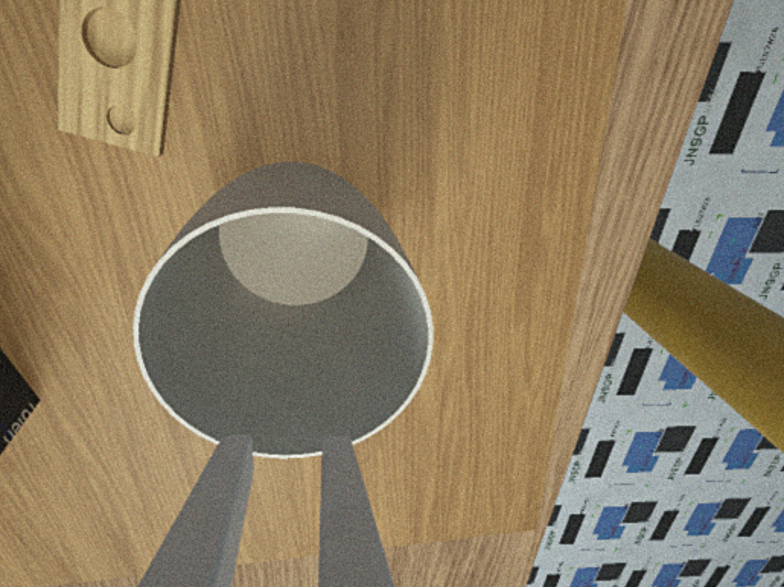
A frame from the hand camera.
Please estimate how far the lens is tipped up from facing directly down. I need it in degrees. 29
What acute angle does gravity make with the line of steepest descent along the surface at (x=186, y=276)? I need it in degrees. 6
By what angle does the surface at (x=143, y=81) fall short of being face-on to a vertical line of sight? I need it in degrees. 0
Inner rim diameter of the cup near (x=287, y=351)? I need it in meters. 0.091
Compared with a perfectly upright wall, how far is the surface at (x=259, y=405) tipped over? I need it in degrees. 2
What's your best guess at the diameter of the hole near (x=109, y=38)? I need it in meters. 0.021
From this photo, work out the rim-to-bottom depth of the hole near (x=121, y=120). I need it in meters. 0.003
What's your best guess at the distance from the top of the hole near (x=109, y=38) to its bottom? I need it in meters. 0.006
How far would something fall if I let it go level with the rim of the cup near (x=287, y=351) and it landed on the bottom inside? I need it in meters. 0.099
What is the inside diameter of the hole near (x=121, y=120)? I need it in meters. 0.012
